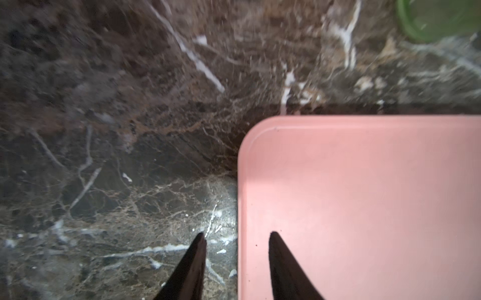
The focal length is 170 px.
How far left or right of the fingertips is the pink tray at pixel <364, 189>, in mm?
120 millimetres right
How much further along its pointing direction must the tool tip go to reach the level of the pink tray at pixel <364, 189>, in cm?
5.8 centimetres
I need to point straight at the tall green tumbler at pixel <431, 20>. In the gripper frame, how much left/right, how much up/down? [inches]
5.9 inches right and 4.3 inches up
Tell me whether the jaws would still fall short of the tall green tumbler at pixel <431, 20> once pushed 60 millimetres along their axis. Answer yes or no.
yes
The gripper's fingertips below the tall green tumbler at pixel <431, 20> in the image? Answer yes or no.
yes
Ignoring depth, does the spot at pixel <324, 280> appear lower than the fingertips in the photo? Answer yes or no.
yes
